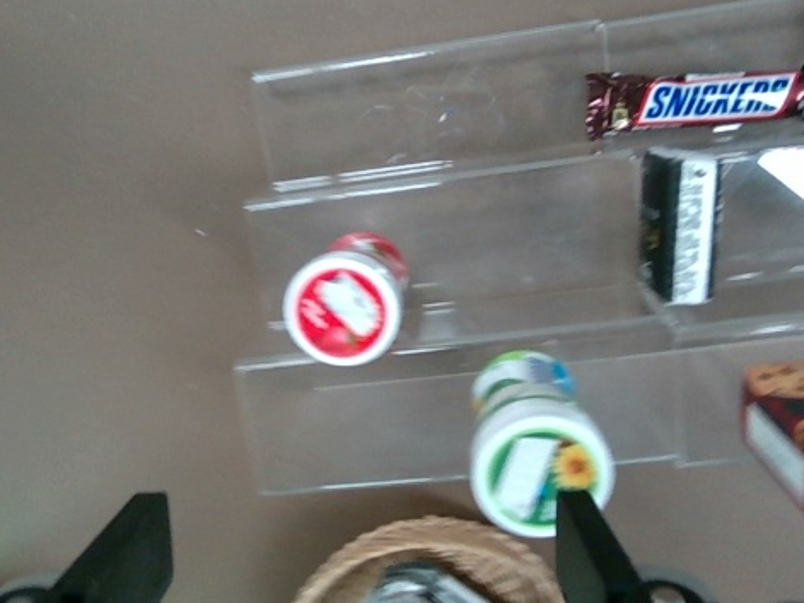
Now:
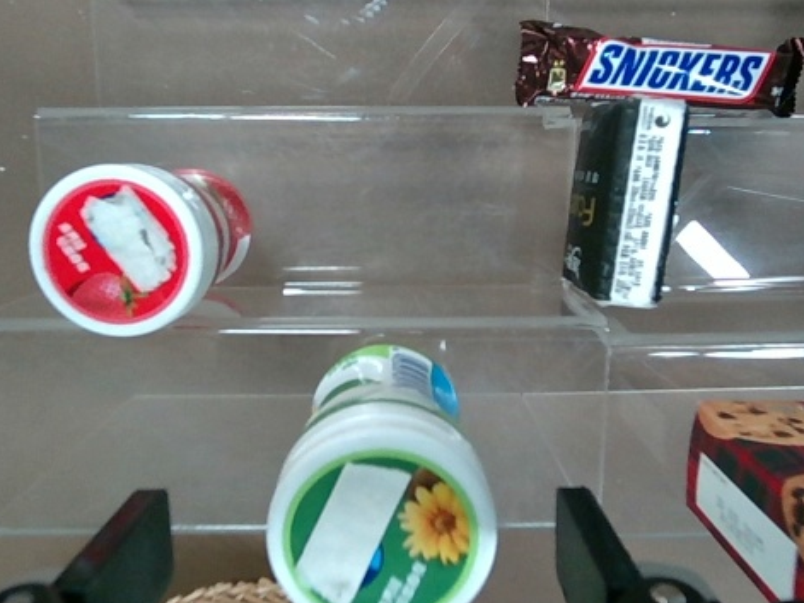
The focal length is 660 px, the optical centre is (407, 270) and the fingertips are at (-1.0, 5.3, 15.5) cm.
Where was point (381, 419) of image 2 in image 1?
[532, 410]
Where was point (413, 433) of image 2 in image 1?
[553, 416]
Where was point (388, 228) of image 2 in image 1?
[504, 256]
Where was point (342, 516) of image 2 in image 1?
[519, 468]
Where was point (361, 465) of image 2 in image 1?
[524, 438]
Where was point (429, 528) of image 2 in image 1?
[569, 470]
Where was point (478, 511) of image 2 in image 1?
[598, 457]
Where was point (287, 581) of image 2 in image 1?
[490, 506]
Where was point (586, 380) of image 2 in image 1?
[663, 359]
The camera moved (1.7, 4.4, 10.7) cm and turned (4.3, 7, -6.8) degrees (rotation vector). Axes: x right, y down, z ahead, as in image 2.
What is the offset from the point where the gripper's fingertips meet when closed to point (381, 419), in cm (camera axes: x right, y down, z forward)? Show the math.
Same point in image 1: (532, 410)
Lens distortion: small
Corrected for the turn = (532, 410) rotated by (-4.3, -7, 6.8) degrees = (431, 470)
Shift in y = 470 - 419 = 51 px
Pixels from centre = 470 - 270 = 200 px
Depth = (focal length · move down - pixels from centre · move ahead) / shift = (660 · 4.4 - 200 · 10.7) / 51 = (2904 - 2140) / 51 = 764 / 51 = 15.0 cm
Right of the camera = (x - centre x) · depth / focal length = (381 - 407) · 15.0 / 660 = -0.6 cm
Down from the camera = (y - centre y) · depth / focal length = (419 - 270) · 15.0 / 660 = 3.4 cm
Offset = (right, down, depth) - fingertips = (-0.6, 3.4, 15.0) - (-1.0, 5.3, 15.5) = (0.4, -1.9, -0.5) cm
Would closing now pinch that exact spot? no
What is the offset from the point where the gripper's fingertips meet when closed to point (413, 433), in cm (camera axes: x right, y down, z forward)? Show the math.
Same point in image 1: (553, 416)
Lens distortion: small
Corrected for the turn = (553, 416) rotated by (-4.3, -7, 6.8) degrees = (451, 477)
Shift in y = 477 - 433 = 44 px
Pixels from centre = 477 - 270 = 207 px
Depth = (focal length · move down - pixels from centre · move ahead) / shift = (660 · 4.4 - 207 · 10.7) / 44 = (2904 - 2214.9) / 44 = 689.1 / 44 = 15.7 cm
Right of the camera = (x - centre x) · depth / focal length = (413 - 407) · 15.7 / 660 = 0.1 cm
Down from the camera = (y - centre y) · depth / focal length = (433 - 270) · 15.7 / 660 = 3.9 cm
Offset = (right, down, depth) - fingertips = (0.1, 3.9, 15.7) - (-1.0, 5.3, 15.5) = (1.1, -1.4, 0.2) cm
Would closing now pinch that exact spot? maybe
